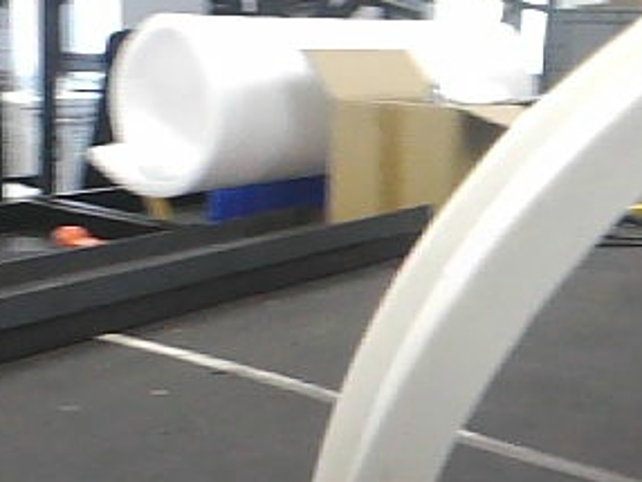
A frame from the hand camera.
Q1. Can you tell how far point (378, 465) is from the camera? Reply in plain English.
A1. Somewhere near 0.092 m.

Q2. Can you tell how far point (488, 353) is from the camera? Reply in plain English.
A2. Somewhere near 0.092 m.

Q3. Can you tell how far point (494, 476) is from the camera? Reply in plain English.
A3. Somewhere near 0.997 m.

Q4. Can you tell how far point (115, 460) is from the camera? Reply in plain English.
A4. Somewhere near 1.019 m.

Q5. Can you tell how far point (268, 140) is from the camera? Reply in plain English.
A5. Somewhere near 2.073 m.

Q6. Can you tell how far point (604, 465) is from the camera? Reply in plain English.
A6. Somewhere near 1.028 m.

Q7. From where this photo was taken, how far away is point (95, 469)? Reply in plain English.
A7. I'd estimate 1.000 m.

